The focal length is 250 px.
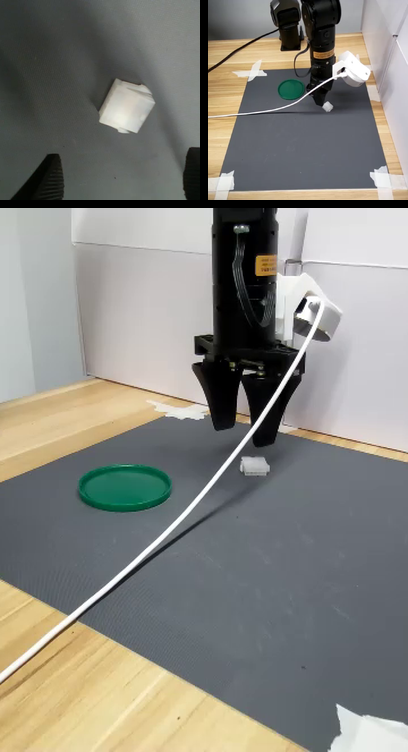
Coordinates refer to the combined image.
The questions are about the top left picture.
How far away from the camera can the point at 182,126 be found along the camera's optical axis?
156 millimetres

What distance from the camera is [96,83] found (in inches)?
5.62

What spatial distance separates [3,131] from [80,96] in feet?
0.169

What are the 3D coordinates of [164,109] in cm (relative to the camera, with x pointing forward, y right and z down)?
(15.0, 3.9, 0.6)

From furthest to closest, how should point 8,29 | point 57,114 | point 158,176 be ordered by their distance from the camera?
point 158,176, point 57,114, point 8,29

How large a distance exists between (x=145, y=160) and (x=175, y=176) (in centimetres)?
2.6

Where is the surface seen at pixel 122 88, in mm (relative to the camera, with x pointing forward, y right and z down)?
(133, 12, -6)

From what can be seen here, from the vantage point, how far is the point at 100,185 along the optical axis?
176 mm

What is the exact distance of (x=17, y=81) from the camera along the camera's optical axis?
0.142 meters

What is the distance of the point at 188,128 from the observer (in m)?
0.156

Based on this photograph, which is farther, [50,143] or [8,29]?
[50,143]

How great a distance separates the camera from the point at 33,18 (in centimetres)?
12.8

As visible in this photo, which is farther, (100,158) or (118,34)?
(100,158)

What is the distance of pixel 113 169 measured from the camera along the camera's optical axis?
170 millimetres

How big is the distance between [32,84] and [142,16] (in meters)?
0.069

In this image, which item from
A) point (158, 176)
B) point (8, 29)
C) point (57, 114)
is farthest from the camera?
point (158, 176)

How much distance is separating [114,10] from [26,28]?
45 mm

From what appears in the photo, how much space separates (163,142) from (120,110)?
0.042 meters

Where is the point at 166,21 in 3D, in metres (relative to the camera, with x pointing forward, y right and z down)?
(0.128, 0.034, -0.040)

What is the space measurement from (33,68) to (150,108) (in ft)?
0.221

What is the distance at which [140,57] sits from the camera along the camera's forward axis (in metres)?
0.136

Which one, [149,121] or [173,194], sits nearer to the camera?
[149,121]

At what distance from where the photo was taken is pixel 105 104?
0.464 ft
